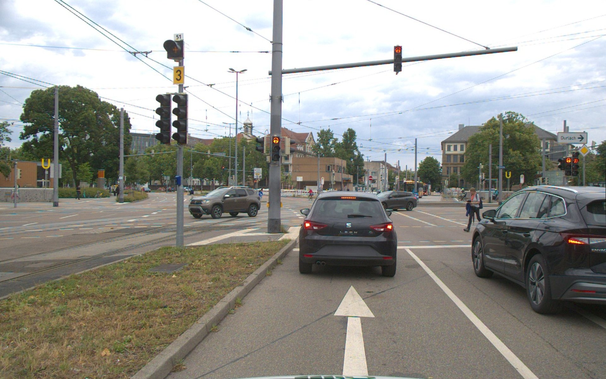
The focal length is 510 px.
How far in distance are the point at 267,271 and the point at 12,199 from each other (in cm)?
5321

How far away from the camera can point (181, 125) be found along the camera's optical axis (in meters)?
11.5

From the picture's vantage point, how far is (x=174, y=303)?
626cm

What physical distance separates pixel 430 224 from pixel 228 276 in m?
18.0

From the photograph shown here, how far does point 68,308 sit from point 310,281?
3660 millimetres

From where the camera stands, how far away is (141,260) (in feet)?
33.1

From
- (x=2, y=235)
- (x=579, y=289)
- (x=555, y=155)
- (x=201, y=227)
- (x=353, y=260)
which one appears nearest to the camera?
(x=579, y=289)

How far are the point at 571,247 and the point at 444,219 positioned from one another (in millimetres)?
22644

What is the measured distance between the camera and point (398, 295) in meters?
7.40

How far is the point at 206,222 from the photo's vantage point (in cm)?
2326

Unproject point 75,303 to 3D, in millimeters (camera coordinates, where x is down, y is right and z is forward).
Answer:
(1378, -2856, 6269)

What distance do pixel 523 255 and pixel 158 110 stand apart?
802 cm

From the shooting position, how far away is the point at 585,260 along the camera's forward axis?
5.88 meters

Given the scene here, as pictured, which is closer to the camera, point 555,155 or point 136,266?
point 136,266

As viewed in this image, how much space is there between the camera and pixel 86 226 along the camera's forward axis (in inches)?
802

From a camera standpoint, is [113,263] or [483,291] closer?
[483,291]

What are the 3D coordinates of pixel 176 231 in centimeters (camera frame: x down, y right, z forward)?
(156, -482, 1868)

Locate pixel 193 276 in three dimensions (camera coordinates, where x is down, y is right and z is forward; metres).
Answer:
(1.37, -1.84, 8.13)

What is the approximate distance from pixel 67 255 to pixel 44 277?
318 centimetres

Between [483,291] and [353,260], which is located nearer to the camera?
[483,291]

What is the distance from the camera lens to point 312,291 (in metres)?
7.49

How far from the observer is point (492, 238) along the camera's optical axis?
28.6ft

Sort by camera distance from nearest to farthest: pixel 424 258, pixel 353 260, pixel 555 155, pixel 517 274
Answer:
pixel 517 274, pixel 353 260, pixel 424 258, pixel 555 155
